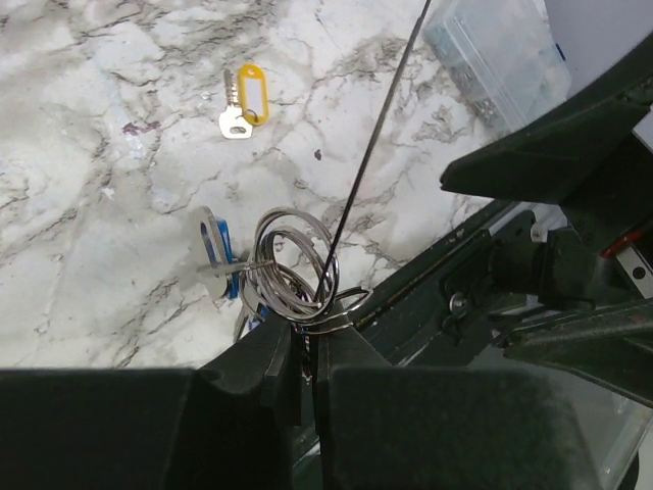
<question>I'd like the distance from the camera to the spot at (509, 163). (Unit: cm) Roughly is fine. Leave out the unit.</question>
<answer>19</answer>
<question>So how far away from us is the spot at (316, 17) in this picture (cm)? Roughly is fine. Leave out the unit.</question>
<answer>35</answer>
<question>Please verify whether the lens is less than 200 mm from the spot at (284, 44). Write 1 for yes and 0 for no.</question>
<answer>0</answer>
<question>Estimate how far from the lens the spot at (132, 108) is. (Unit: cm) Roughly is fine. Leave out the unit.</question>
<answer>27</answer>
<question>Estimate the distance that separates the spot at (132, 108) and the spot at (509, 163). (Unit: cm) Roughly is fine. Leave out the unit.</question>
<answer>24</answer>
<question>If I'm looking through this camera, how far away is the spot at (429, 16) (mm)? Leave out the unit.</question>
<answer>430</answer>
